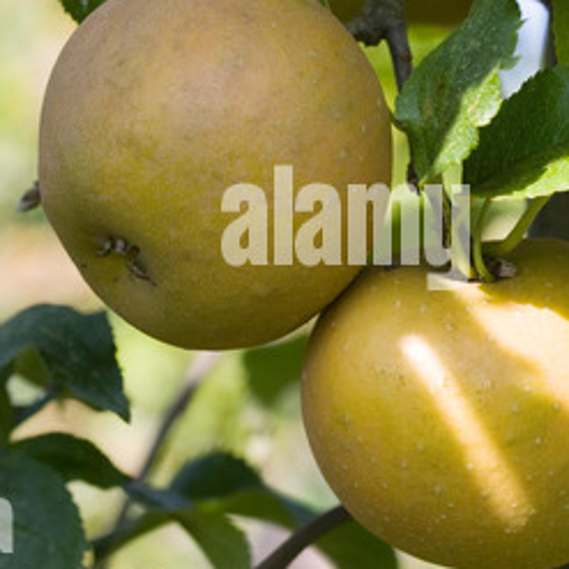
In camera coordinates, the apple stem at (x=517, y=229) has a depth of 488 mm.
